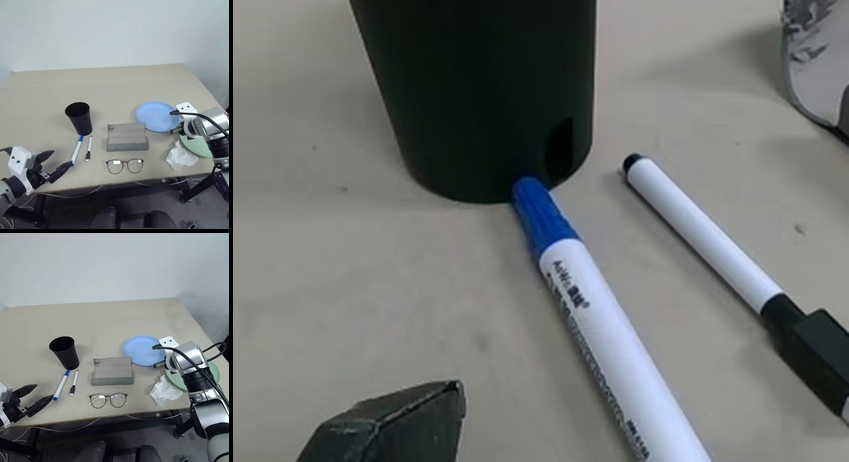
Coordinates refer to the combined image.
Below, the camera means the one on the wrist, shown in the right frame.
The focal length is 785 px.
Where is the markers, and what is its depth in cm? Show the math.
Pixel: (636, 409)
Opposite edges: (603, 394), (655, 365)
Size in pixels = √((655 − 603)² + (394 − 365)²) = 60 px
Physical size ≈ 1.2 cm
Distance from the camera = focal length × physical size ÷ size in pixels = 785 × 1.2 ÷ 60 = 15.7 cm
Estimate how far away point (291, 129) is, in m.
0.231
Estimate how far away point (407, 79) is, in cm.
18.7
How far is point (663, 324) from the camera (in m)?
0.186
